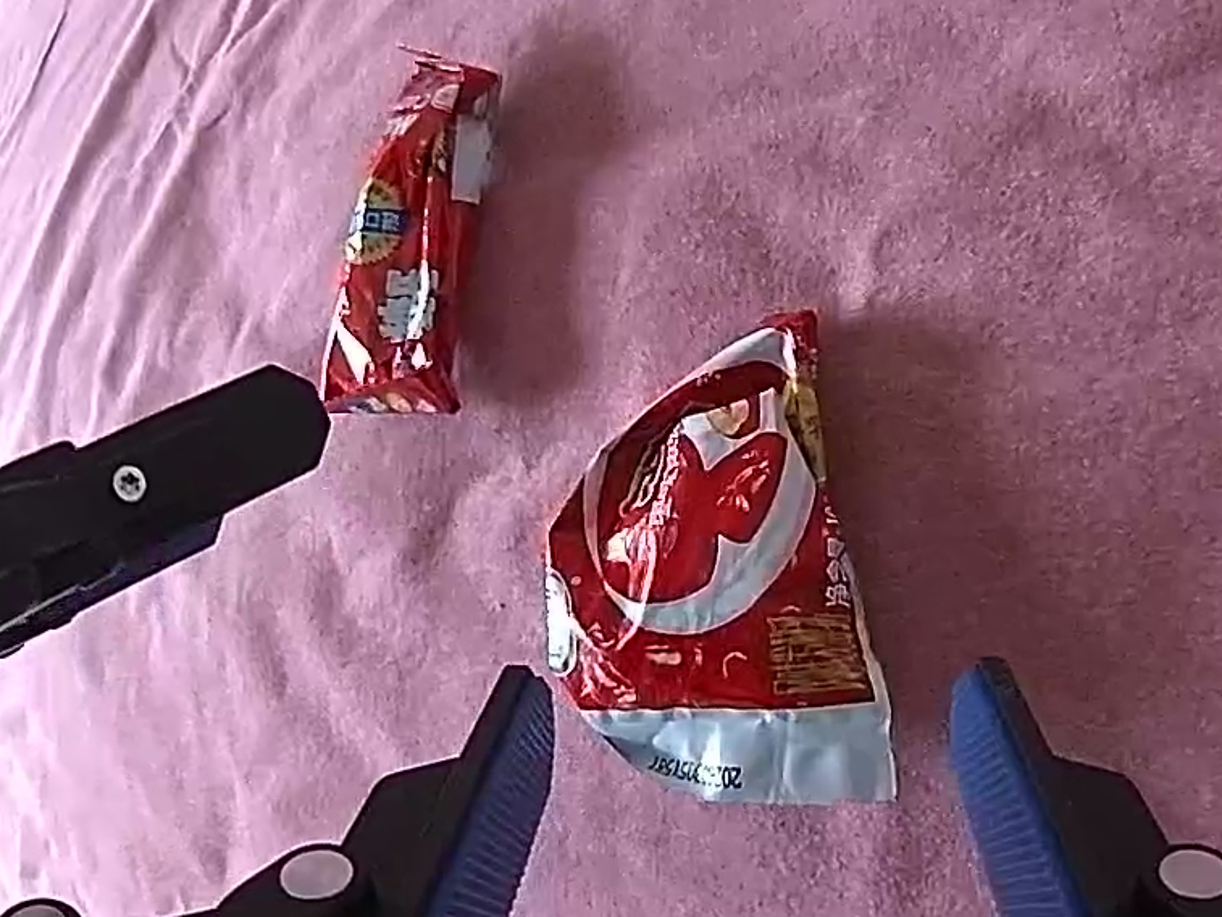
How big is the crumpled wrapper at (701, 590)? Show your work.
Actual span ≈ 8.1 cm
Edge pixels: (662, 396), (744, 803)
Span in the image = √((744 - 662)² + (803 - 396)²) = 415 px
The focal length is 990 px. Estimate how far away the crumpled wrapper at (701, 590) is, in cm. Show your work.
Depth = focal length × actual span / span in the image = 990 × 8.1 / 415 = 19.3 cm
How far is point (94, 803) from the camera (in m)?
0.339
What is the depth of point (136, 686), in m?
0.326
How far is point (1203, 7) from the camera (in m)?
0.178
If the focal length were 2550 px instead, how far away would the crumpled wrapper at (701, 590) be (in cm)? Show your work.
Depth = focal length × actual span / span in the image = 2550 × 8.1 / 415 = 49.8 cm
